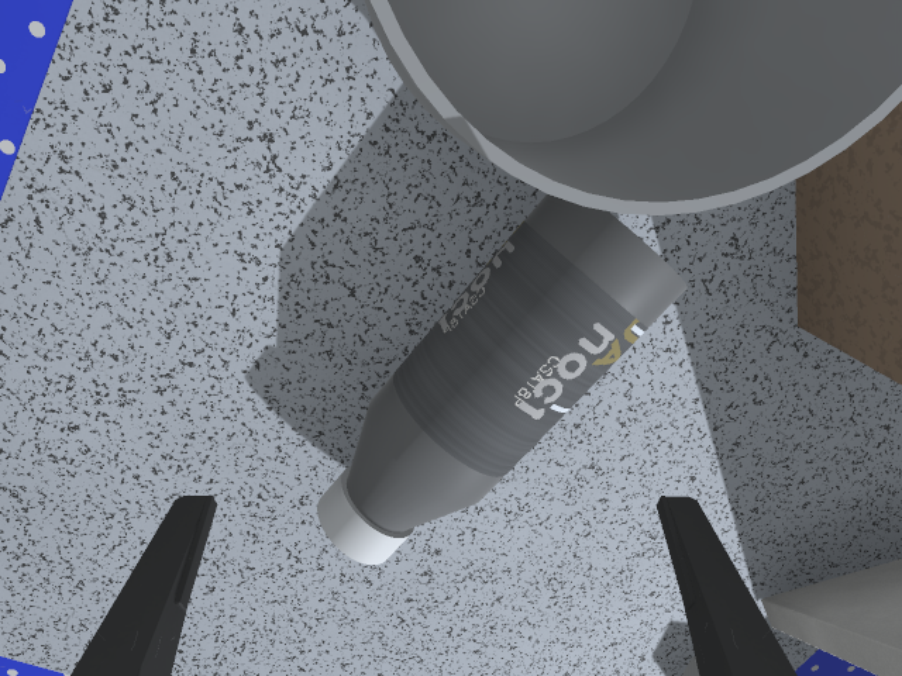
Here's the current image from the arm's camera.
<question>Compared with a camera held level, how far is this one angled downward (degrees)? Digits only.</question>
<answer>66</answer>
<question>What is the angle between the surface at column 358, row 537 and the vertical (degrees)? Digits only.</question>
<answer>76</answer>
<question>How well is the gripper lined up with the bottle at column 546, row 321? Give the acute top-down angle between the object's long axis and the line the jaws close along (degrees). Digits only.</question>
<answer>51</answer>
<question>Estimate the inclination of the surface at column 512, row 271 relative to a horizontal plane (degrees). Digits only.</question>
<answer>65</answer>
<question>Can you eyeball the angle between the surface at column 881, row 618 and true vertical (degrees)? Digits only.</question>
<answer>40</answer>
